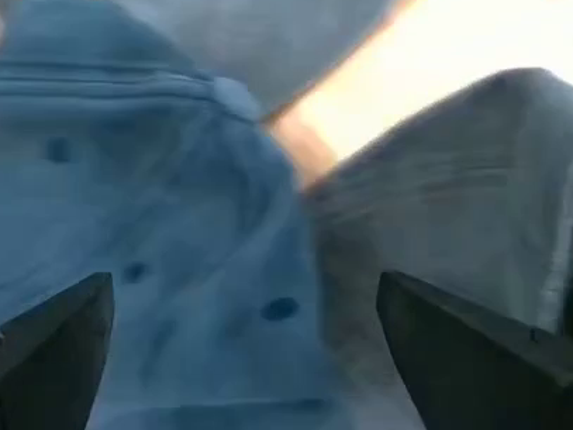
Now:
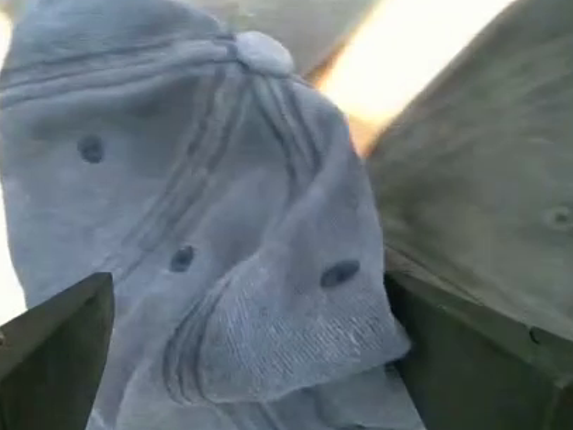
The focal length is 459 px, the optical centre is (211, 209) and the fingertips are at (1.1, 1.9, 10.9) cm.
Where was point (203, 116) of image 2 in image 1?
[170, 142]
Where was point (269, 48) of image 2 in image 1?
[241, 96]
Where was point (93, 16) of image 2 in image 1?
[85, 31]
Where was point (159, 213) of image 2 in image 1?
[117, 224]
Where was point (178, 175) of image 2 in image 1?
[139, 191]
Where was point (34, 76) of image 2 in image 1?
[18, 74]
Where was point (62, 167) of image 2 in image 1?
[27, 163]
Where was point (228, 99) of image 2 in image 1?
[197, 132]
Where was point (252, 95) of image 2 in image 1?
[219, 132]
